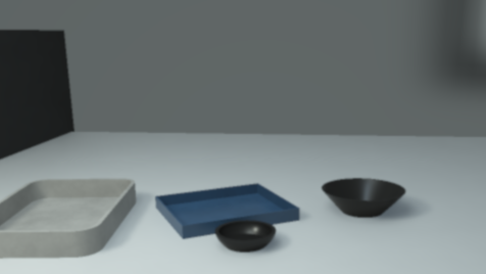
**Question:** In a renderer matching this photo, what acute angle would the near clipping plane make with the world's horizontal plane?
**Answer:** 79°.

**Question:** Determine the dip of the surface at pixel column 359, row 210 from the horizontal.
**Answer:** 48°.

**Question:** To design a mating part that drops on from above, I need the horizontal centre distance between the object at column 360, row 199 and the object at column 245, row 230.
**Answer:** 200 mm.

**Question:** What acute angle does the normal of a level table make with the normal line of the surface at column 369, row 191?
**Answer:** 48°.

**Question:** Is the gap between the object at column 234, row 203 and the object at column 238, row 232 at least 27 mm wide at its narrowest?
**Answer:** No.

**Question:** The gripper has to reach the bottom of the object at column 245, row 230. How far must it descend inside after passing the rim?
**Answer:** 14 mm.

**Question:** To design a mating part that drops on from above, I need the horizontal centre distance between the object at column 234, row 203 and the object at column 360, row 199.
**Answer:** 192 mm.

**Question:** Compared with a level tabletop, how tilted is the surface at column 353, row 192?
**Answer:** 48°.

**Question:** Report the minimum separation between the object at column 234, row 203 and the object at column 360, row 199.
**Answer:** 42 mm.

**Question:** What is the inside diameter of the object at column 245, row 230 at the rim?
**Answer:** 64 mm.

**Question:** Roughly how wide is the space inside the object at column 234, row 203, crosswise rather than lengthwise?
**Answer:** 134 mm.

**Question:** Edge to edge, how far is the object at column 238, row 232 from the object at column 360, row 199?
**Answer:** 107 mm.

